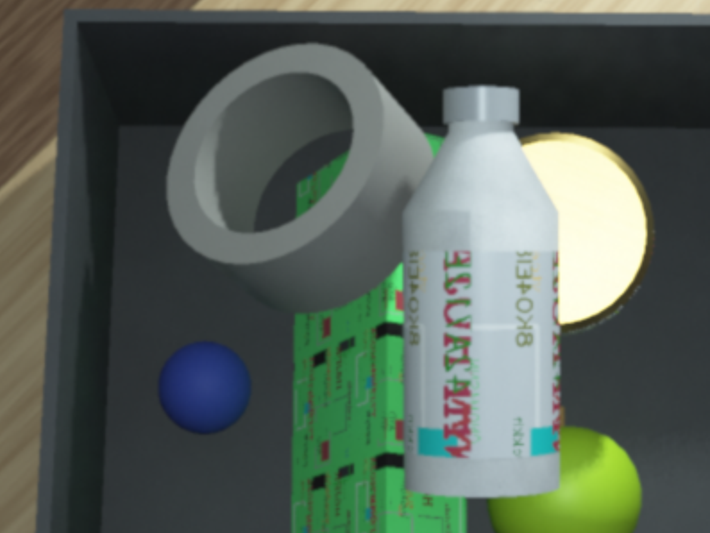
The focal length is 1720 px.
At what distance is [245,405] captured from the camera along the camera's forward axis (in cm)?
79.2

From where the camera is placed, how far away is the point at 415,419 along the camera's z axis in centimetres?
67.6

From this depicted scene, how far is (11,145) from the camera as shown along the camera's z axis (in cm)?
162.9

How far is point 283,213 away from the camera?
845mm

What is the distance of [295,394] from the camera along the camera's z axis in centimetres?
79.5

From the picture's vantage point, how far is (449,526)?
28.32 inches

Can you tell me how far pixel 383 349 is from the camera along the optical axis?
729mm
